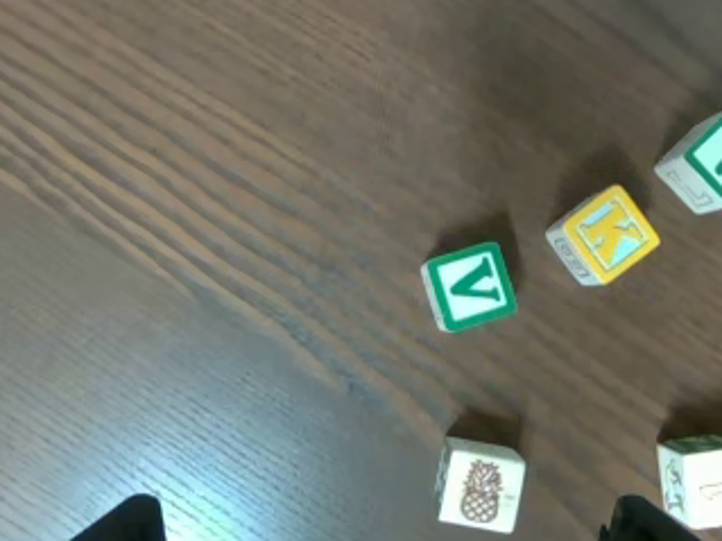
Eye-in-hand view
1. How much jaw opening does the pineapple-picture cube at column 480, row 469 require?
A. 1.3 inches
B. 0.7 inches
A.
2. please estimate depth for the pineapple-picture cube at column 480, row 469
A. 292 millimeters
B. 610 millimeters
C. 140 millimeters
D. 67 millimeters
A.
